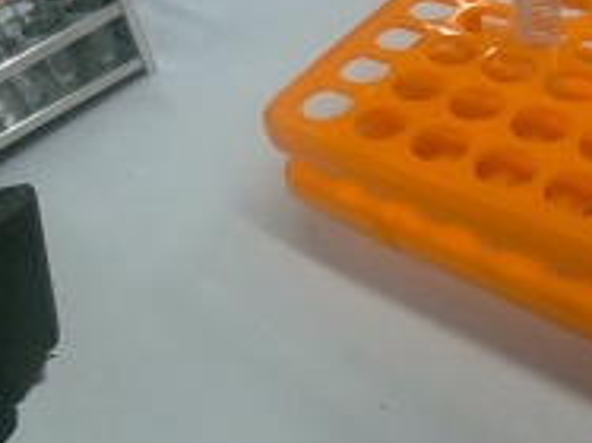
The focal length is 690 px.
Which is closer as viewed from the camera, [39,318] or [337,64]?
[39,318]

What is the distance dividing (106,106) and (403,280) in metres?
0.184

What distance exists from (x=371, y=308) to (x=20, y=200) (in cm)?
16.3

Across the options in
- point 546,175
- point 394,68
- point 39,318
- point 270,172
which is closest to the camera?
point 39,318

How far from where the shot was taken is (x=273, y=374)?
221 millimetres

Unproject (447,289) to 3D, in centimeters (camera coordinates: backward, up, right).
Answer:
(-23.0, -2.3, 5.2)

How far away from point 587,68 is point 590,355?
0.308ft

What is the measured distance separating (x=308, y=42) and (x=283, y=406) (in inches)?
8.01

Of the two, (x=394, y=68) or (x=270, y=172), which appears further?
(x=270, y=172)

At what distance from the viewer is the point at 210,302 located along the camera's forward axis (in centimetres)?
24.7

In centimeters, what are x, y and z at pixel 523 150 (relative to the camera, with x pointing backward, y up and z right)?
(-20.0, 2.1, 6.8)

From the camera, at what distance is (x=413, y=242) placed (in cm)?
22.2

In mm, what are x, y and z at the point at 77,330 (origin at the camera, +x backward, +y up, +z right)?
(-249, -39, -76)

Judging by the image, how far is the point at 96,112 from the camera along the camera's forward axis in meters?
0.341

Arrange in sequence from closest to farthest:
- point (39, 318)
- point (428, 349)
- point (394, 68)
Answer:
1. point (39, 318)
2. point (428, 349)
3. point (394, 68)

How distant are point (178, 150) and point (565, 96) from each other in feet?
0.547

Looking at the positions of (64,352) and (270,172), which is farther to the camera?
(270,172)

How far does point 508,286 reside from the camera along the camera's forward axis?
206 millimetres

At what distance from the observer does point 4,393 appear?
3.11 inches

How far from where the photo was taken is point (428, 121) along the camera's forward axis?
21.7 cm

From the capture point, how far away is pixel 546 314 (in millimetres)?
204

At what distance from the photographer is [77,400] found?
0.751 feet

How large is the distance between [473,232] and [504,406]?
52 mm
